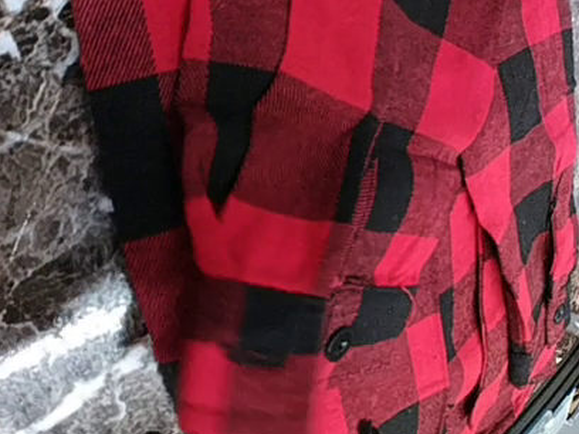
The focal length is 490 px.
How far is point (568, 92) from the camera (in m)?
0.23
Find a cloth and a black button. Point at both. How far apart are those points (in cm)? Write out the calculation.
Cloth: pixel (325, 36), depth ≈ 12.7 cm
Black button: pixel (338, 346), depth ≈ 15.3 cm
Gap in the image plane ≈ 9.4 cm
Depth gap = 15.3 − 12.7 = 2.6 cm
Total distance = √(gap in the image plane² + depth gap²) = √(9.4² + 2.6²) = 9.8 cm
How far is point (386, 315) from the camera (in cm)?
16.4
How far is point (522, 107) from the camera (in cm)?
20.0
